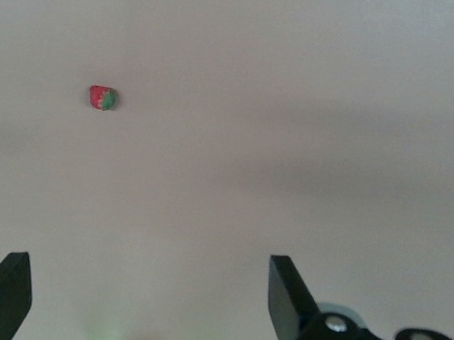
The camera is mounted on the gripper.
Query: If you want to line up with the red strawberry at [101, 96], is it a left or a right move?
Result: Left.
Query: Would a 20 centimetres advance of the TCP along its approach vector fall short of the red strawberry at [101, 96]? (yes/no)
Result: Yes.
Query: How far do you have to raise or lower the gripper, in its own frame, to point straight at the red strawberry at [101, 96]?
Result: Up: 4.2 centimetres.
